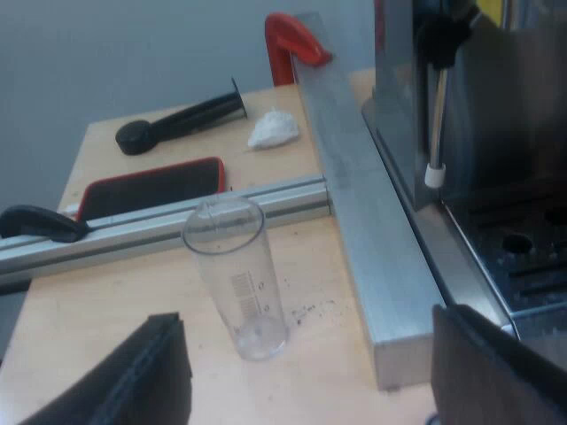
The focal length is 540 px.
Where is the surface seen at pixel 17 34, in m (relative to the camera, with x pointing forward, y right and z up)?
(0.884, -0.447, 0.313)

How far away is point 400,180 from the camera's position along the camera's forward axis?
16.90 inches

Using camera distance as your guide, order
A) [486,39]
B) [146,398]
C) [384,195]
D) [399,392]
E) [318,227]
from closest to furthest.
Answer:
[146,398], [486,39], [399,392], [384,195], [318,227]

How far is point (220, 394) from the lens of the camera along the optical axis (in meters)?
0.377

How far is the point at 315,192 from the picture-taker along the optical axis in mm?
482

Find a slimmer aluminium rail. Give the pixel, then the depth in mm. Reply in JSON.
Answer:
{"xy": [159, 226], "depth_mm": 484}

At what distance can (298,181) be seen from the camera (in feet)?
1.631

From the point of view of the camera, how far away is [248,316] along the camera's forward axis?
13.90 inches

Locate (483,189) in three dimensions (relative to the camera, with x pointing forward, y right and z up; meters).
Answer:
(0.399, 0.142, 0.027)

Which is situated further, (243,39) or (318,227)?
(243,39)

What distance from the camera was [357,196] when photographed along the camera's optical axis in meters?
0.431

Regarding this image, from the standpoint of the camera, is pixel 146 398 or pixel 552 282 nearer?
pixel 146 398

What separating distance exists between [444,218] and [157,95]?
65.5 cm

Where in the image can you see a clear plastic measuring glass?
(237, 279)

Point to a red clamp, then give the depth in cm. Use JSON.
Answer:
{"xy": [292, 44], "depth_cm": 65.4}

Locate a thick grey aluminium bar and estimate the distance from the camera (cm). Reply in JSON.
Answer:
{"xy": [355, 204], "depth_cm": 42.4}

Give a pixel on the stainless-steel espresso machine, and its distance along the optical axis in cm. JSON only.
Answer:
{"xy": [496, 134], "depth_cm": 37.0}

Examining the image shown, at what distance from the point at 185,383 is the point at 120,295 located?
14.54 inches

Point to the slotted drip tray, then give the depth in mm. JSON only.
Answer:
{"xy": [523, 258], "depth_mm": 346}

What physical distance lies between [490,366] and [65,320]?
43.4 centimetres

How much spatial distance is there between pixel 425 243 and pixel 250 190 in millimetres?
184

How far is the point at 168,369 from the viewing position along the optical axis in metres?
0.105

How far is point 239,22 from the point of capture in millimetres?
843
